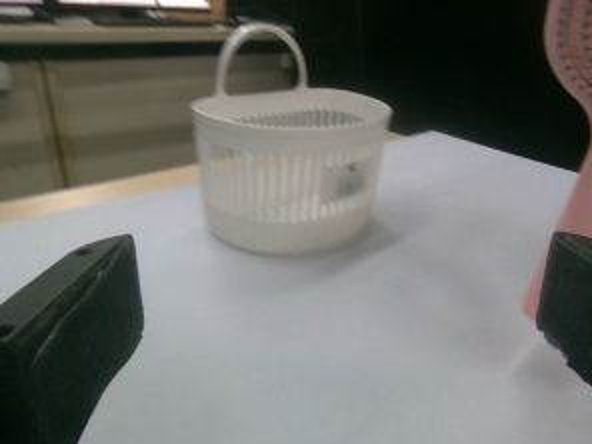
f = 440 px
Is the spot at (47, 239) less than 70 centimeters out from the lens?
yes

Find the depth of the spot at (95, 157). No need to be exact.
approximately 145 centimeters

How far does the spot at (451, 93) lie from the point of view of this shot? No need to be exact.
approximately 116 centimeters

I want to know how far the spot at (503, 309) is from the camera. No need to be exact.
approximately 29 centimeters

How far away does the spot at (139, 383) sit from the point where this was shot? No need to be exact.
approximately 22 centimeters

How far is the spot at (49, 179) from where the picture was taken? No need to be exact.
approximately 138 centimeters

